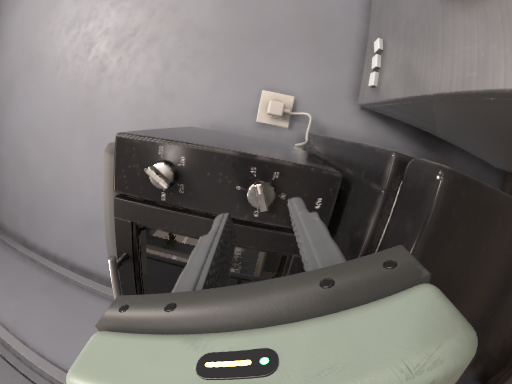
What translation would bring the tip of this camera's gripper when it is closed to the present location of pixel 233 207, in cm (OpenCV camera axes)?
(-3.0, -0.5, 7.9)

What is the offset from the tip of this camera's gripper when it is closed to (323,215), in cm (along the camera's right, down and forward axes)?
(7.4, 0.5, 8.0)

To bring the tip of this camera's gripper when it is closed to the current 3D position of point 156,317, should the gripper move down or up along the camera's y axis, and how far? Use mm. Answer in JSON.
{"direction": "down", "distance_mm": 18}

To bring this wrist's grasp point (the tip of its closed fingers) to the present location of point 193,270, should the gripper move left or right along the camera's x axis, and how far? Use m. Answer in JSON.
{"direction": "left", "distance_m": 0.035}

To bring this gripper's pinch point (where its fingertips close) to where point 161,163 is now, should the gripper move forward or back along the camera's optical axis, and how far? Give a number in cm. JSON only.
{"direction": "forward", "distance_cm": 5.2}

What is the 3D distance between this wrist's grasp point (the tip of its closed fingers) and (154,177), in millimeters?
124

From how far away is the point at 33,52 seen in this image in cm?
49.1

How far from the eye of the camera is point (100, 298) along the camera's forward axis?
65.8 centimetres

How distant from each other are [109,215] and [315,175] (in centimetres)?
28.7

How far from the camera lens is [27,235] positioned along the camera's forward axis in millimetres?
711

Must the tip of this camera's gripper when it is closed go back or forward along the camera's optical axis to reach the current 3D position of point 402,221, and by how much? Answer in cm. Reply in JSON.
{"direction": "back", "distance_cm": 2.4}

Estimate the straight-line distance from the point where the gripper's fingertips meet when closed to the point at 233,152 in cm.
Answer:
9.4

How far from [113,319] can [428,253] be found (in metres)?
0.197

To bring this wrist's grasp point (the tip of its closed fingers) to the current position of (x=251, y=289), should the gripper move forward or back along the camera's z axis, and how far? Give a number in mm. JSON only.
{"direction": "back", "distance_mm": 115}

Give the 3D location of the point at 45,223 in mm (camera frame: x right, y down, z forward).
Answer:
(-864, 129, 686)

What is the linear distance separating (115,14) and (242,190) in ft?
2.355

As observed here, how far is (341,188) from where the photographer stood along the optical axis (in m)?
0.295

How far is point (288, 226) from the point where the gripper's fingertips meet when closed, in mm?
93

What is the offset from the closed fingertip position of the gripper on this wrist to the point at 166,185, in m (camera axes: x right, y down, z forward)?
(-0.097, -0.029, 0.047)

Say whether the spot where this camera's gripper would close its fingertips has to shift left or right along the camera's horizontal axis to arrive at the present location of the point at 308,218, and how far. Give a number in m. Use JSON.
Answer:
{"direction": "right", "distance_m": 0.026}
